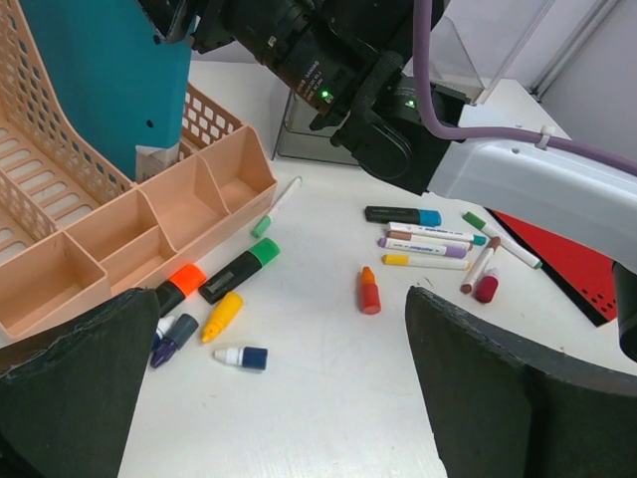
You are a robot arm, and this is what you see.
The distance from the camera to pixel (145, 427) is 36.3 cm.
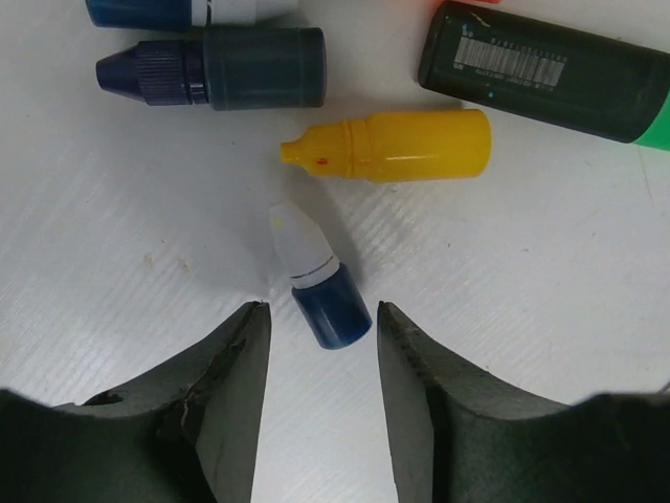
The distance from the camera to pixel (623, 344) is 19.1 cm.
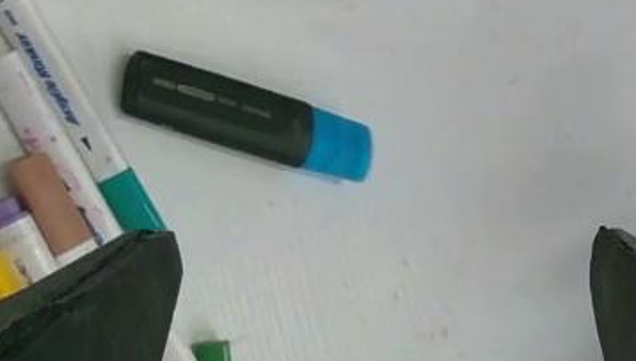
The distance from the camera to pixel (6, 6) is 24.3 cm.
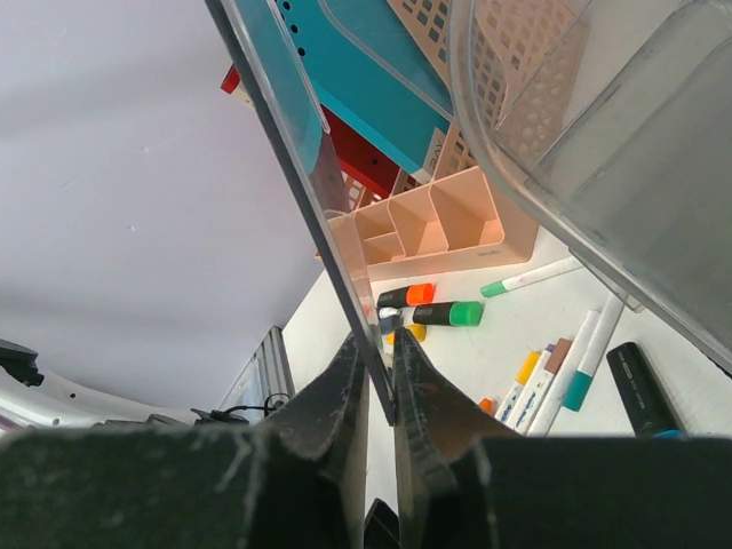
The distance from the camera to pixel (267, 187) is 86.8 cm.
